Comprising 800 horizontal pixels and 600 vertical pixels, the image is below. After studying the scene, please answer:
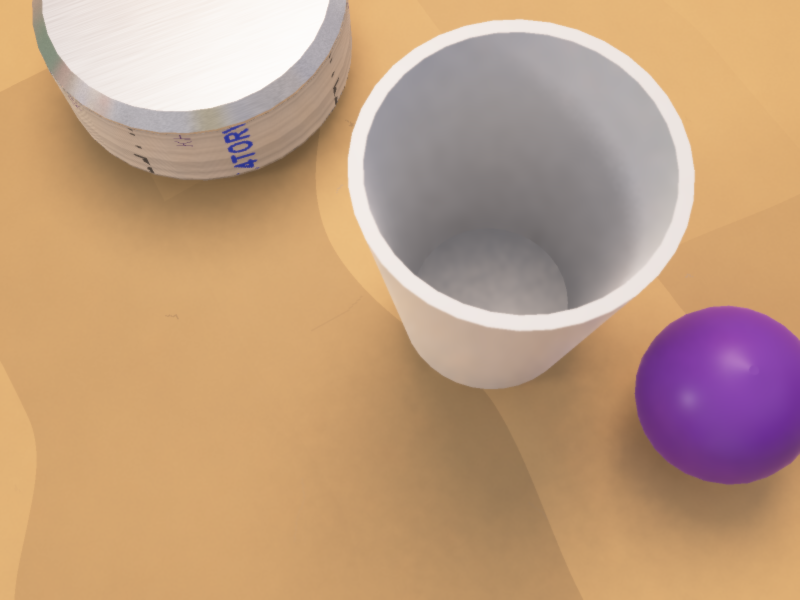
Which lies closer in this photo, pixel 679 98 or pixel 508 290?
pixel 508 290

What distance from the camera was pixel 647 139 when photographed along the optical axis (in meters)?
0.21

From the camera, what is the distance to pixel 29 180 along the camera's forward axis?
0.29 m

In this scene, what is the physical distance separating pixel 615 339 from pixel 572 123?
6.9cm

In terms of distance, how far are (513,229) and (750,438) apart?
0.09 m

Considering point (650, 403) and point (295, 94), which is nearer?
point (650, 403)

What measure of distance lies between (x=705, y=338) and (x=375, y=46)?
0.14 metres

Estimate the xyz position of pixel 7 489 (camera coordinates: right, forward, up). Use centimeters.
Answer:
(-10.1, 25.9, -4.9)

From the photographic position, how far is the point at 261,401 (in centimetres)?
26.7

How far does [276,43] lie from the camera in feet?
0.86

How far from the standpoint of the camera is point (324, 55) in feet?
0.87

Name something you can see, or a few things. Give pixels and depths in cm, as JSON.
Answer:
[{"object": "ball", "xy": [722, 395], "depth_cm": 22.4}]

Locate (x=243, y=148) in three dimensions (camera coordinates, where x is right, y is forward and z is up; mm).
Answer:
(-42, 272, 41)

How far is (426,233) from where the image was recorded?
0.871 ft

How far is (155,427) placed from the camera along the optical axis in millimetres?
265

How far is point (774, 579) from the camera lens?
0.25 meters

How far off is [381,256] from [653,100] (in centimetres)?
6.4
